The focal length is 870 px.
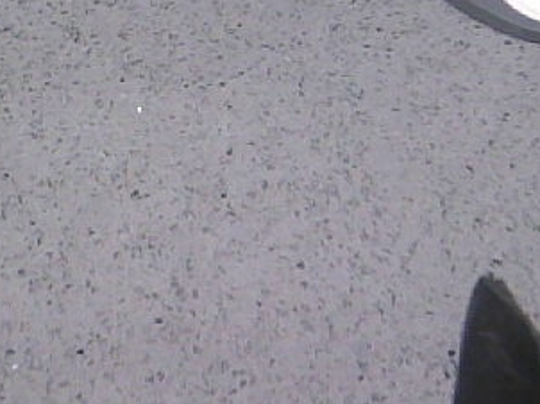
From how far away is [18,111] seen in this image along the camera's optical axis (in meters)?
0.34

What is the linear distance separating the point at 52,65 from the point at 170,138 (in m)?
0.06

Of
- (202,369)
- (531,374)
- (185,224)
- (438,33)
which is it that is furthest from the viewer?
(438,33)

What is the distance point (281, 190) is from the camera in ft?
1.09

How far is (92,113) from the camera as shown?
0.34 meters

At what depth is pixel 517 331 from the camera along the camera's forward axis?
0.11 m

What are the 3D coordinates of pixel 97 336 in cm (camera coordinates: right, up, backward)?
(-5.9, -4.6, -30.0)

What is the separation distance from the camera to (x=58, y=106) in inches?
13.51

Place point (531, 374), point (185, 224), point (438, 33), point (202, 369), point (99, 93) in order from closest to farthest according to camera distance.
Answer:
point (531, 374)
point (202, 369)
point (185, 224)
point (99, 93)
point (438, 33)

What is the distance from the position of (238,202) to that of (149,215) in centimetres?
3.4

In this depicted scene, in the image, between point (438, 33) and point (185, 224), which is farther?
point (438, 33)

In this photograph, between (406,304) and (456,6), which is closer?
(406,304)

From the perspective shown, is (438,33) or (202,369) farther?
(438,33)

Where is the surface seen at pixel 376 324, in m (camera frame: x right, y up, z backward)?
(0.037, -0.043, -0.312)

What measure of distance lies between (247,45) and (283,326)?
0.12 m

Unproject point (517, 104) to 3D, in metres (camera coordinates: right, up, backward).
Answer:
(0.101, 0.040, -0.363)

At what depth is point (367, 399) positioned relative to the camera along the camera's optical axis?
0.30 metres

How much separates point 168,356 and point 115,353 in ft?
0.06

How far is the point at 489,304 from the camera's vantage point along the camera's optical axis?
0.12 m

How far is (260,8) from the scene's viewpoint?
37.6 centimetres

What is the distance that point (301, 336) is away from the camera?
0.31 meters
